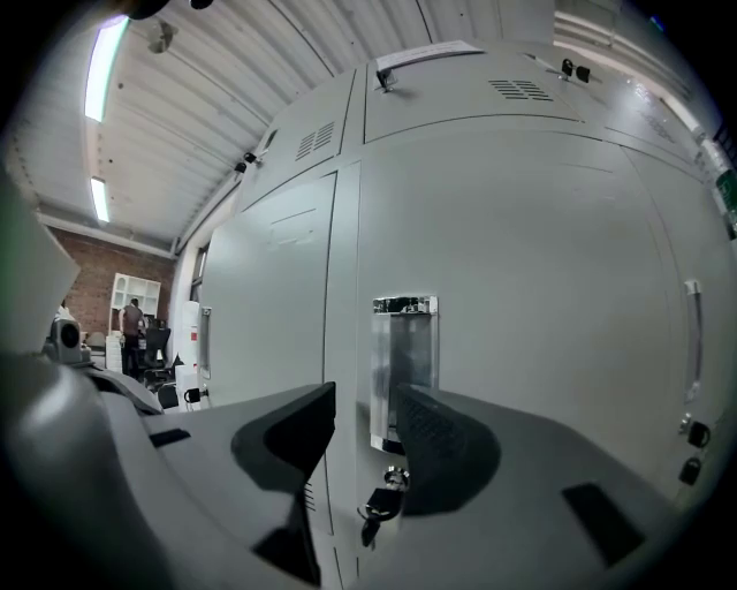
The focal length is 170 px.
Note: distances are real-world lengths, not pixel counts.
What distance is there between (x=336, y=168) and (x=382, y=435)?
0.810ft

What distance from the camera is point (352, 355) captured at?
0.120 m

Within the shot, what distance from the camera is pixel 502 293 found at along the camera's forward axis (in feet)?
0.283

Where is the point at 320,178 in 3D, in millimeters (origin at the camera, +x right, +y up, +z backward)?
(-54, 136, -171)

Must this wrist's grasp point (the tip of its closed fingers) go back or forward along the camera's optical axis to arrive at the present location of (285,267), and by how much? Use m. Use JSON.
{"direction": "forward", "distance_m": 0.057}

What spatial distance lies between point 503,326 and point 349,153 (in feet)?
0.707

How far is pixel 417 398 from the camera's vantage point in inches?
3.25

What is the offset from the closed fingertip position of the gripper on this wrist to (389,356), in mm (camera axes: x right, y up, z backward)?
(21, 15, -2)

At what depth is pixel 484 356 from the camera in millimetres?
85

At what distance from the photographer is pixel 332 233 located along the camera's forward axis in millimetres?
147

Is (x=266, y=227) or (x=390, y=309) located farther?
(x=266, y=227)

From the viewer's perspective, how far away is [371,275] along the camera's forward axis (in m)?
0.124

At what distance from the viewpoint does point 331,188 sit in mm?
159

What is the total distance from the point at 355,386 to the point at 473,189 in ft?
0.538

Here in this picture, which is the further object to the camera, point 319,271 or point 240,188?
point 240,188

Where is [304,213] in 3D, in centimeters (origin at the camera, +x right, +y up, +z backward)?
(-6.7, 8.9, -16.7)

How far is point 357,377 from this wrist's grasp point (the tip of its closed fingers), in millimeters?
10

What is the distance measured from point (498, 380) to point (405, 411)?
5.6 centimetres

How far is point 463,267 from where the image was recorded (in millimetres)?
98

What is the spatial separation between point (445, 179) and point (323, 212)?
11.2 cm

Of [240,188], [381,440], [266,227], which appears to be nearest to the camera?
[381,440]

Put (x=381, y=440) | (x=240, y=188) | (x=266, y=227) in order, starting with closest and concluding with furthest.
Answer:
(x=381, y=440), (x=266, y=227), (x=240, y=188)

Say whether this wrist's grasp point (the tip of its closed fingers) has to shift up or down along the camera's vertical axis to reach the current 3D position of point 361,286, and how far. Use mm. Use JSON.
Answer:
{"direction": "up", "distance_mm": 61}

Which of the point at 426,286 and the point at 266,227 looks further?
the point at 266,227

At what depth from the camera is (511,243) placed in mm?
87

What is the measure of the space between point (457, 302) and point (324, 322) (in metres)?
0.098

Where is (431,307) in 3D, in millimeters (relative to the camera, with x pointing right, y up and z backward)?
(39, -6, -103)
